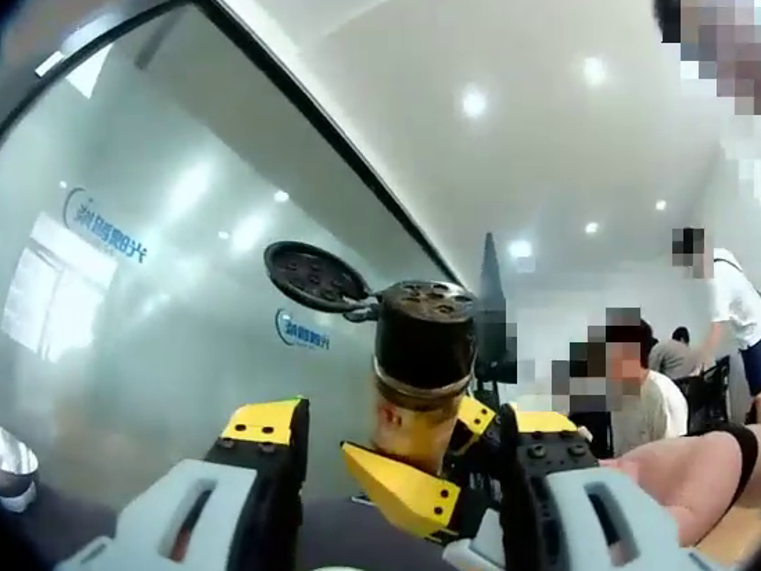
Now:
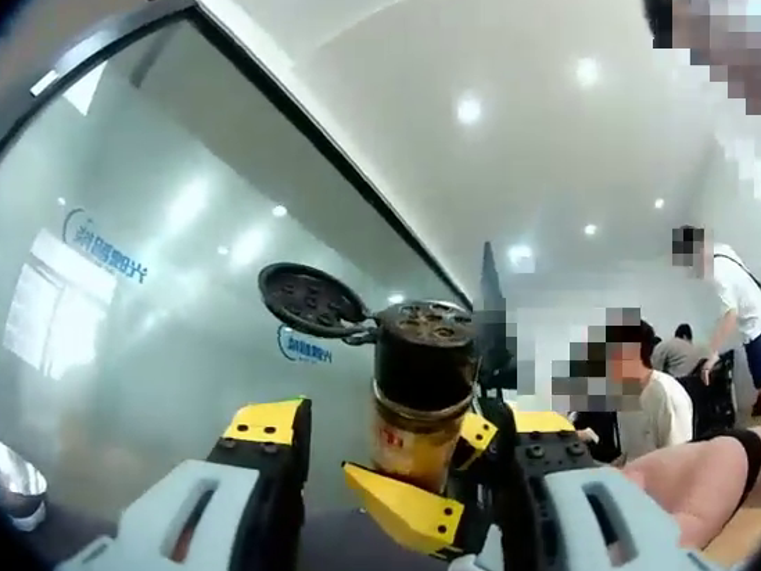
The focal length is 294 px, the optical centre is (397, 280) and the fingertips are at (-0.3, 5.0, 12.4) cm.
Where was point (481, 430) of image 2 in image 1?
[479, 414]
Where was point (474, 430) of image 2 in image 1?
[472, 414]
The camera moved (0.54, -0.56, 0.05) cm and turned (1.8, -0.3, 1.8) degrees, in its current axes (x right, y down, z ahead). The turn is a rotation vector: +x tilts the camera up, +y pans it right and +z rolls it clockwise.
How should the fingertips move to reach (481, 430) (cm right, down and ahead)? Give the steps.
Match in image 1: (479, 414)
Lens distortion: too large to triangulate
Depth by eye ≈ 13.5 cm
Right of the camera ≈ 4.4 cm
Down from the camera ≈ 7.9 cm
From the fingertips = (right, down, depth) - fingertips = (4.4, 7.9, 13.5) - (-0.3, 5.0, 12.4) = (4.7, 2.9, 1.1) cm
Is that point where the fingertips would close? no
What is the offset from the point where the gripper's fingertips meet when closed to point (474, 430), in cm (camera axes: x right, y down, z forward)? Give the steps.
Match in image 1: (472, 414)
Lens distortion: too large to triangulate
Depth by eye ≈ 13.5 cm
Right of the camera ≈ 4.0 cm
Down from the camera ≈ 7.9 cm
From the fingertips = (right, down, depth) - fingertips = (4.0, 7.9, 13.5) - (-0.3, 5.0, 12.4) = (4.3, 2.9, 1.1) cm
Is that point where the fingertips would close? no
